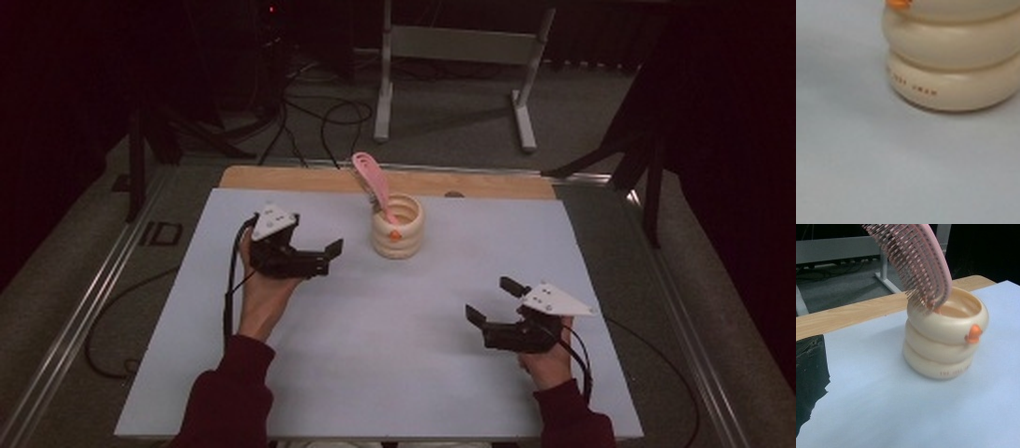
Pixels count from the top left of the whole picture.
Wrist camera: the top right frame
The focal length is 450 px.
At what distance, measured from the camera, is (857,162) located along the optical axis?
0.272 meters

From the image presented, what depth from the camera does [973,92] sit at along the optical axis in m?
0.293

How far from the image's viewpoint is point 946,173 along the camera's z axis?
0.259m

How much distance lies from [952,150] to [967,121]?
0.104 feet

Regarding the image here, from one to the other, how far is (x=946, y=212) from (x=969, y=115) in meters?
0.091

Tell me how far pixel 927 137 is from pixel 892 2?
3.36 inches

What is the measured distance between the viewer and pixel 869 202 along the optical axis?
0.243 m

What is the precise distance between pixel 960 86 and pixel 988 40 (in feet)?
0.112

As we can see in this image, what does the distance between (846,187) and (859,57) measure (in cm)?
15.9

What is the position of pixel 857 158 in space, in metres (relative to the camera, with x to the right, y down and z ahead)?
(-0.031, 0.029, 0.274)

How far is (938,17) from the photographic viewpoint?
0.878 feet

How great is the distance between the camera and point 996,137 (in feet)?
0.928

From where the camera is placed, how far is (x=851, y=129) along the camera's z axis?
0.300 m

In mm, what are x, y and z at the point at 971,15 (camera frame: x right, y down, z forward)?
(37, -56, 266)

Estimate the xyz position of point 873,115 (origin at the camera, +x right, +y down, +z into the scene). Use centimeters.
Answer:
(-2.3, 0.2, 31.2)

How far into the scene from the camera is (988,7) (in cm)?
26.4

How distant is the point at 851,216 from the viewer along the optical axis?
9.27 inches

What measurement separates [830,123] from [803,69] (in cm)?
8.4
